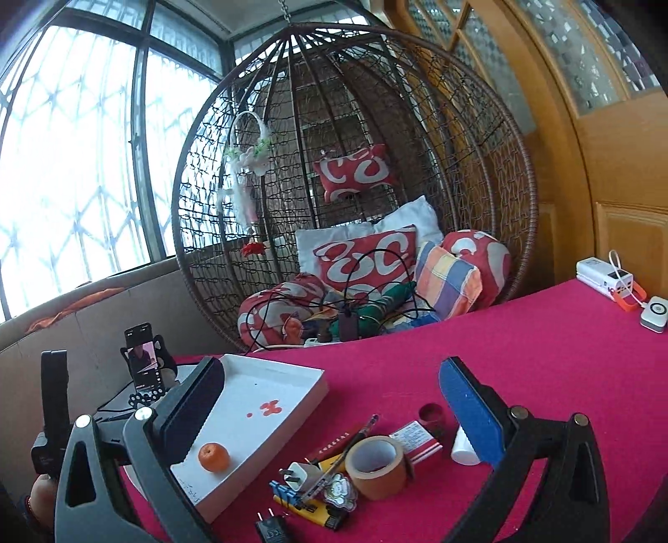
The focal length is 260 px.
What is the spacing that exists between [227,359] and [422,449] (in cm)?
42.0

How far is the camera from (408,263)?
85.4 centimetres

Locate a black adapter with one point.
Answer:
(270, 528)

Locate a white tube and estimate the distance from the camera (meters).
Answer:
(463, 446), 0.174 meters

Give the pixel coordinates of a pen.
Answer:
(356, 438)

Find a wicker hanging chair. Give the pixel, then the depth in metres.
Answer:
(354, 188), 0.987 metres

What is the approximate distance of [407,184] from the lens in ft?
3.212

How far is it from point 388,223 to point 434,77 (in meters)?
0.616

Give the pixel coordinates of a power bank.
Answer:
(605, 275)

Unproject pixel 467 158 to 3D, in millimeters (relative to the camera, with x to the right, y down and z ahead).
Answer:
(454, -411, 697)

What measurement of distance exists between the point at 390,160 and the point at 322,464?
1.027 metres

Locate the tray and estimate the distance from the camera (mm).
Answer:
[292,376], 398 mm

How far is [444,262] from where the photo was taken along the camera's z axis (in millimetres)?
566

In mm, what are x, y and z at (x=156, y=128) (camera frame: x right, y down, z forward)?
(-876, -767, 894)

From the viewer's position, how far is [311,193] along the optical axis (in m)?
1.080

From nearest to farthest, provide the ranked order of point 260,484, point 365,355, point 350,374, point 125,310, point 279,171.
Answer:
point 260,484
point 350,374
point 365,355
point 125,310
point 279,171

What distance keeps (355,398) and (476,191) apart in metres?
0.721

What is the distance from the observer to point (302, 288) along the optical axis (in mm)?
785

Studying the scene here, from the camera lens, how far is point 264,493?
201mm

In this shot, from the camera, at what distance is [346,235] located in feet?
3.397

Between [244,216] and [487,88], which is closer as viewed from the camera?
[487,88]

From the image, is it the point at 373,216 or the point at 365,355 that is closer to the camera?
the point at 365,355

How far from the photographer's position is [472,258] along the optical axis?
45.9 centimetres
